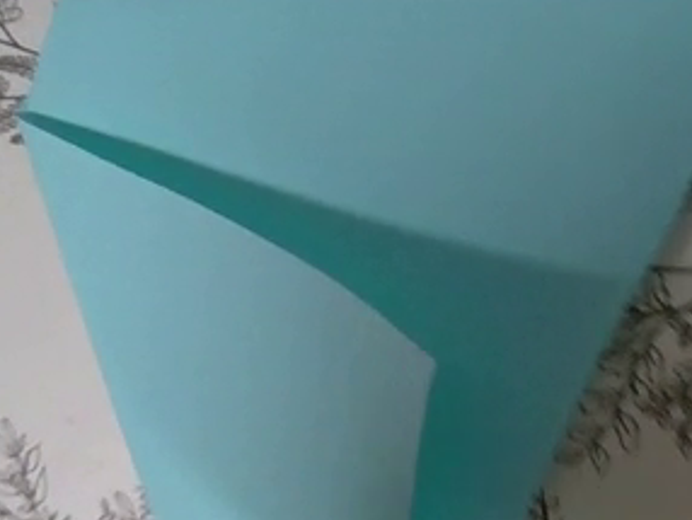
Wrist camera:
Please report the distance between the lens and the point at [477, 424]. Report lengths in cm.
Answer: about 12 cm
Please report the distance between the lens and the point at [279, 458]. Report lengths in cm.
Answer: about 13 cm
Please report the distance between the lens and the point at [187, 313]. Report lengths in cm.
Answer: about 14 cm
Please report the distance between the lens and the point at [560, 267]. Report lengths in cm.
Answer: about 12 cm
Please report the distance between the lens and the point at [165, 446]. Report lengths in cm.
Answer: about 14 cm
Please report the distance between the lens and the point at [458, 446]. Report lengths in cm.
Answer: about 13 cm
